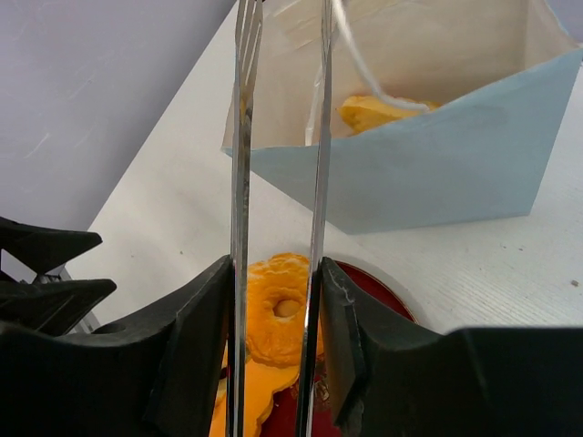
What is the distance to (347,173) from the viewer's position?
10.32 inches

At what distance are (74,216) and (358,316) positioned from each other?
811mm

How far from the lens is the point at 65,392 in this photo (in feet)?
0.141

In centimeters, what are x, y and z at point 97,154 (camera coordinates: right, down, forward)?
(-39.3, -14.0, 71.3)

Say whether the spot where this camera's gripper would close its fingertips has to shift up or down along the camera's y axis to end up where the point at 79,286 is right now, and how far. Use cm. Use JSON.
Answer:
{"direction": "down", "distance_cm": 4.2}

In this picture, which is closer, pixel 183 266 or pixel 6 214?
pixel 183 266

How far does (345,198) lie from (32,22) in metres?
0.580

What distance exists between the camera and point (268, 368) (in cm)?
42.2

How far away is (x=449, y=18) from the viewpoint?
28.4 cm

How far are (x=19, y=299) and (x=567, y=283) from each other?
0.512 m

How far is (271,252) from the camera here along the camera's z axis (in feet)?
1.712

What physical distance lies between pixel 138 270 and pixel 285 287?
1.113 ft

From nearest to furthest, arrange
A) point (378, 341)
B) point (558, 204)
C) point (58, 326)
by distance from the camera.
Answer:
point (378, 341), point (58, 326), point (558, 204)

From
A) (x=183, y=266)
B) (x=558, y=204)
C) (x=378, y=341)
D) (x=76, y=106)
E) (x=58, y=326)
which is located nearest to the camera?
(x=378, y=341)

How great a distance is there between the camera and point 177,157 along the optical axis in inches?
26.35

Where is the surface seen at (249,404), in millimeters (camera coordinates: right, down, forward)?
(-51, 216, 422)

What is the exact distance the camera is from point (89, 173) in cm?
72.1

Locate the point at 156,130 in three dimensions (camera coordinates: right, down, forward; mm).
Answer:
(-275, -189, 720)

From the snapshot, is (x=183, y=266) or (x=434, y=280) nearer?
(x=434, y=280)

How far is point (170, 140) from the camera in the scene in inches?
27.21

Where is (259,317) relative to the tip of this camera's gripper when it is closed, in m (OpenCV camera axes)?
(-0.031, 0.092, 0.263)

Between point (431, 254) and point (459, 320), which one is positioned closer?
point (459, 320)

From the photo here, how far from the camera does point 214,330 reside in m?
0.107

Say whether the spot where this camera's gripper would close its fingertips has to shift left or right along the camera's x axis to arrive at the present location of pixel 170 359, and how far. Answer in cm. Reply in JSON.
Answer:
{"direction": "left", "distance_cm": 1.7}

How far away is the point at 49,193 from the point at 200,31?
1.465 ft

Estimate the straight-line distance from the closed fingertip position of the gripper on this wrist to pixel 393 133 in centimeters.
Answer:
10.9
